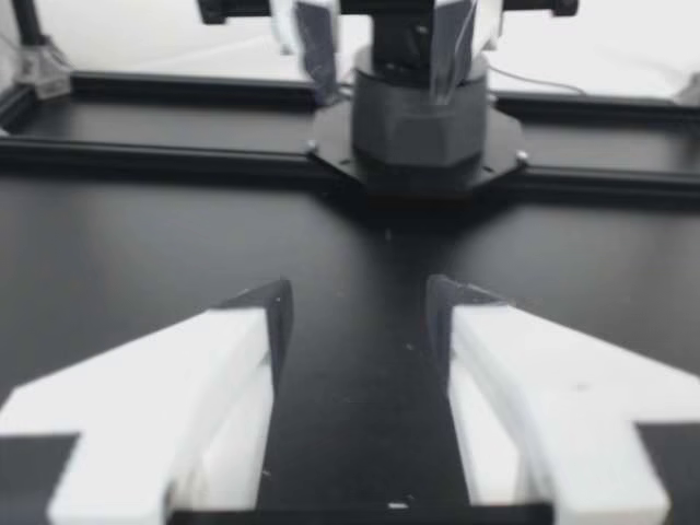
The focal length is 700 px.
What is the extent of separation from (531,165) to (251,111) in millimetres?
307

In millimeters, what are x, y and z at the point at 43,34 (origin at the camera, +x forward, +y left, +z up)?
(778, 367, 251)

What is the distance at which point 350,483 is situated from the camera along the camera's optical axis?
378 mm

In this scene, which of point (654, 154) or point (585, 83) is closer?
point (654, 154)

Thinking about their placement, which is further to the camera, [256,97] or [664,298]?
[256,97]

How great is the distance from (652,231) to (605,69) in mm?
315

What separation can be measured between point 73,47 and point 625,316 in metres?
0.71

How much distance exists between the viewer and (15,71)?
2.527 feet

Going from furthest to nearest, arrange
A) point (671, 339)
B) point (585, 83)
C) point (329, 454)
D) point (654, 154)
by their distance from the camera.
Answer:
1. point (585, 83)
2. point (654, 154)
3. point (671, 339)
4. point (329, 454)

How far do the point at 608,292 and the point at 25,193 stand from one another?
0.49m

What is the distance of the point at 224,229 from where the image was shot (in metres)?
0.57

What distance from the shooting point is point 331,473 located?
0.38 metres

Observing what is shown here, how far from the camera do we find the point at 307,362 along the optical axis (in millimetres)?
449

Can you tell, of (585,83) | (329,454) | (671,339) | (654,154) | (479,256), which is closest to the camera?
(329,454)

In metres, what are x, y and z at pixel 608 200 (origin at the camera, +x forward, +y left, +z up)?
(0.606, -0.205, 0.051)

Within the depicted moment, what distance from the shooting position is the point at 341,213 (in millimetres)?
587

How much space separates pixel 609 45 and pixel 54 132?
2.038 ft

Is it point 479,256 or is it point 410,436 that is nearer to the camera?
point 410,436

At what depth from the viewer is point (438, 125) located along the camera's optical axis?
0.58 metres

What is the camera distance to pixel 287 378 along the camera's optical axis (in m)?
0.44

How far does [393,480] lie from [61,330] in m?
0.25

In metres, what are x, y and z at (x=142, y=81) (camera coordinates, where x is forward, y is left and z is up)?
(0.775, 0.255, 0.198)

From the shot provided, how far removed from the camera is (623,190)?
0.61 meters
